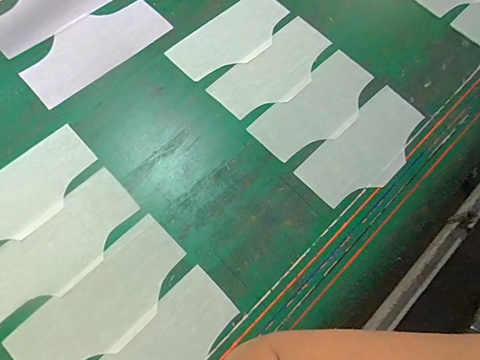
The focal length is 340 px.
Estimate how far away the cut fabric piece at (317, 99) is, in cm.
67.2
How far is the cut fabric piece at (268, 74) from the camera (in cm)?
69.8
